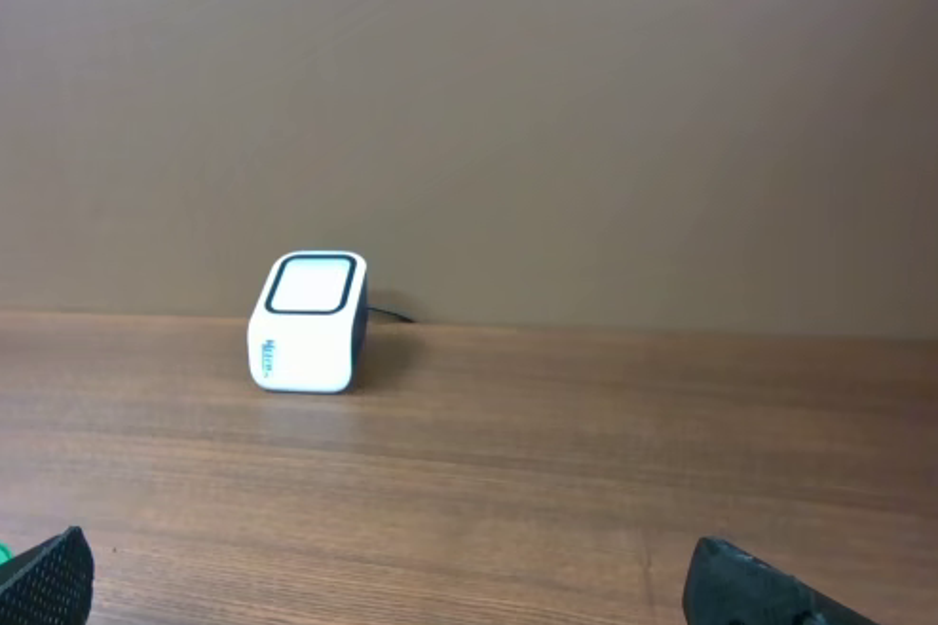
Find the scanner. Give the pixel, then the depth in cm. (308, 325), 51.1 cm
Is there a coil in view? no
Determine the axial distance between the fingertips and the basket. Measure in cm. I don't see the basket anywhere in the frame.
